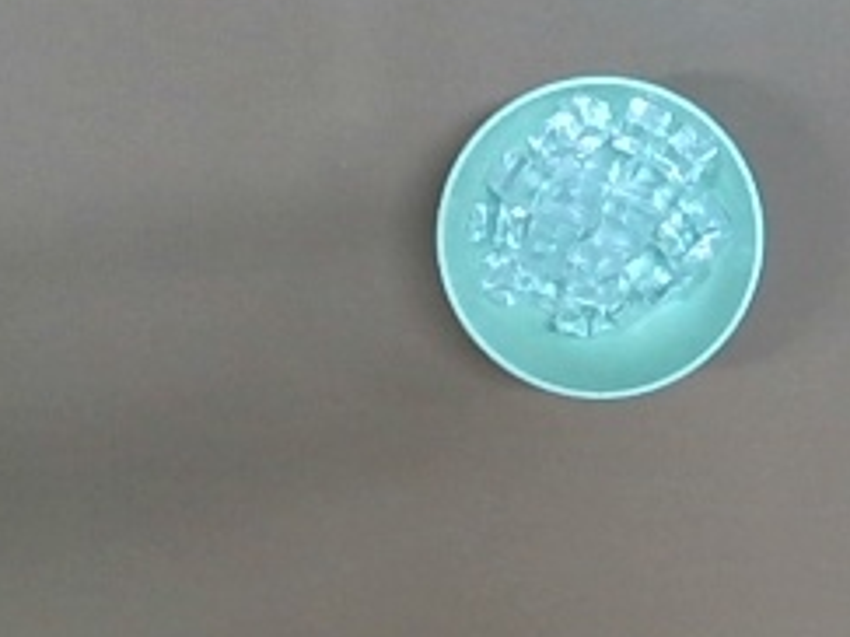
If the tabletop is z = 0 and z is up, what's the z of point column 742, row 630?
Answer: 0cm
